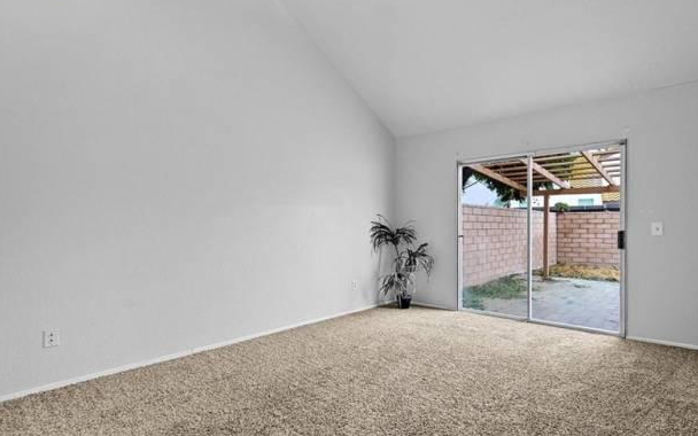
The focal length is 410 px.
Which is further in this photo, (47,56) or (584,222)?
(584,222)

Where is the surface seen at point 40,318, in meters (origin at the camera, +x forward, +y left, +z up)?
(2.79, 1.98, -0.65)

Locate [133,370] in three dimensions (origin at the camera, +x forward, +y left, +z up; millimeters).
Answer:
(3125, 1579, -1129)

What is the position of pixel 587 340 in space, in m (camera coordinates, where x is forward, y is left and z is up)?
(3.50, -2.15, -1.10)

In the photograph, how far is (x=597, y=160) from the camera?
390cm

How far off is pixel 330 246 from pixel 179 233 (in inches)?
66.1

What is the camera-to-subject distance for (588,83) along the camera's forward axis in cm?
366

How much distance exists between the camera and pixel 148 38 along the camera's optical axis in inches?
130

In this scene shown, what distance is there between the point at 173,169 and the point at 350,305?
2480mm

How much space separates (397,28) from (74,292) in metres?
3.44

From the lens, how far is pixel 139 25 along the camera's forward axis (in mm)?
3271

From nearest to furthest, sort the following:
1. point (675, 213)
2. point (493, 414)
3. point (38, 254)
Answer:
point (493, 414) → point (38, 254) → point (675, 213)

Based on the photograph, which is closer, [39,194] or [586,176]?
[39,194]

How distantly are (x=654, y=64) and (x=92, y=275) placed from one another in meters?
4.68

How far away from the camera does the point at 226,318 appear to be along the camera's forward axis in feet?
12.2

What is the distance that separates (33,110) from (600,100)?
456 centimetres

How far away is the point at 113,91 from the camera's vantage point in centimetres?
312

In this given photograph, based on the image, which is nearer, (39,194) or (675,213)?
(39,194)

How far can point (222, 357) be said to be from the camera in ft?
11.0

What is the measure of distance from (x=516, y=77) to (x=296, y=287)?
9.99 feet

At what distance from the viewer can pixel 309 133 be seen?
4.47 m

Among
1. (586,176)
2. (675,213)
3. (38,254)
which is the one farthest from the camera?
(586,176)

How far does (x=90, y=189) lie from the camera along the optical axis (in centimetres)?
300
